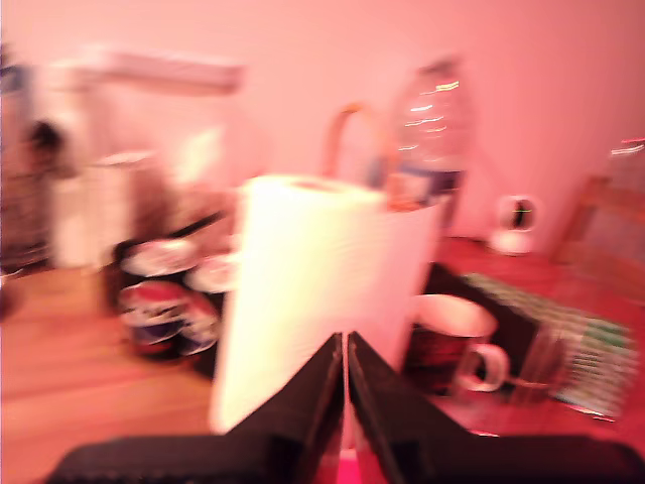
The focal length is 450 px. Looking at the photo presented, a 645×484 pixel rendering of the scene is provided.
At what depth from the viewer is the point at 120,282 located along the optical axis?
0.446 metres

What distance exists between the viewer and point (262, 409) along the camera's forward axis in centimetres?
8.9

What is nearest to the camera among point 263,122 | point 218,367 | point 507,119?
point 218,367

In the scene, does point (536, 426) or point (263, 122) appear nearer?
point (536, 426)

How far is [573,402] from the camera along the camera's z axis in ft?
1.596

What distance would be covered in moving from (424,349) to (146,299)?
27.5cm

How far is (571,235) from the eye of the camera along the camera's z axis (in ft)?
3.308

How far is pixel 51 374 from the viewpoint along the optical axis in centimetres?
42.3

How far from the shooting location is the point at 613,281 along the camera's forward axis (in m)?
0.917

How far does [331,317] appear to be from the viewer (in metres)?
0.323

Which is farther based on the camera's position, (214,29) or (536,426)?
(214,29)

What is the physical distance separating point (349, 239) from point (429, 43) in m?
0.602

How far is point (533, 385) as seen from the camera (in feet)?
1.547

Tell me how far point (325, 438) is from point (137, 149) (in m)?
0.590

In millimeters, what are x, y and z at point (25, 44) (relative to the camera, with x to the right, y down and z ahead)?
(-377, -252, 565)

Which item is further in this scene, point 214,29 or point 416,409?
point 214,29

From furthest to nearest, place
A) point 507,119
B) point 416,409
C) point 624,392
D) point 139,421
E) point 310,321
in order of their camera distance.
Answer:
point 507,119 > point 624,392 > point 139,421 > point 310,321 > point 416,409

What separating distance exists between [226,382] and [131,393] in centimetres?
11.2

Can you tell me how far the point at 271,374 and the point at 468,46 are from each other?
71.0cm

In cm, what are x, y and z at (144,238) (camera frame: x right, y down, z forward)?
(-24.5, -1.2, 60.6)

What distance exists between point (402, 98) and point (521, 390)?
464mm

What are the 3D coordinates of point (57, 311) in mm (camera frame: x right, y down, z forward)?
(-307, 72, 519)

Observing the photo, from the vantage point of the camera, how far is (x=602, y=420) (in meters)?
0.469
